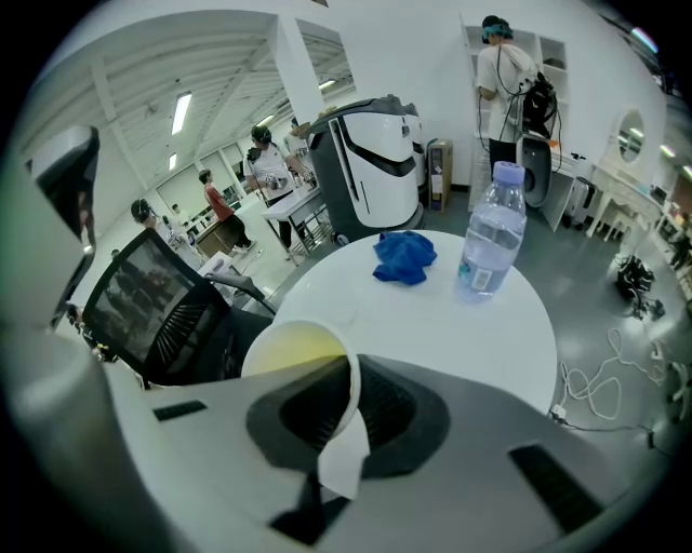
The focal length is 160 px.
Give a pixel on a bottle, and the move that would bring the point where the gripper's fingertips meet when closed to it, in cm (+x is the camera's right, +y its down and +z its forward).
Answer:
(492, 233), offset (15.2, -9.6, 3.1)

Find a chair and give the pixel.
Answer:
[162, 314]

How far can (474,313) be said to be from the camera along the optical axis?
0.208 metres

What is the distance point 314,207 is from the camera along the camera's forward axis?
1488 millimetres

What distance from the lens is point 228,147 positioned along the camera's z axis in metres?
3.777

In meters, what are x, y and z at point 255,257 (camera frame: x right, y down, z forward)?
(-1.589, -0.282, 2.423)

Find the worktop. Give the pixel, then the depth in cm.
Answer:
(433,323), 22.0 cm

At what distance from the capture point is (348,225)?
1285mm

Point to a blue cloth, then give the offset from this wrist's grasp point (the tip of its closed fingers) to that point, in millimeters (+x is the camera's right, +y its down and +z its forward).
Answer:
[404, 256], offset (96, -84, 164)

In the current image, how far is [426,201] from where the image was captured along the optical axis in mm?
1562

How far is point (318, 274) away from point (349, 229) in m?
1.020

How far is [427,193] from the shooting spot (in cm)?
149.1

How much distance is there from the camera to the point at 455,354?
0.181 meters

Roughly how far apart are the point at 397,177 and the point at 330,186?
484 millimetres

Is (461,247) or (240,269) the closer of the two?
(461,247)

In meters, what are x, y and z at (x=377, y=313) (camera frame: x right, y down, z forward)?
(0.040, 0.063, 0.259)

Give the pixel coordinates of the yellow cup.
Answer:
(291, 363)

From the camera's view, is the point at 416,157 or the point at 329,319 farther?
the point at 416,157

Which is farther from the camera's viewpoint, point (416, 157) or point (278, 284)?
point (278, 284)

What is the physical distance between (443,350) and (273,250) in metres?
2.651

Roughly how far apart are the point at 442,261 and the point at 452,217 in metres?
1.458

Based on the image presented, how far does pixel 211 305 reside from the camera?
0.570 meters
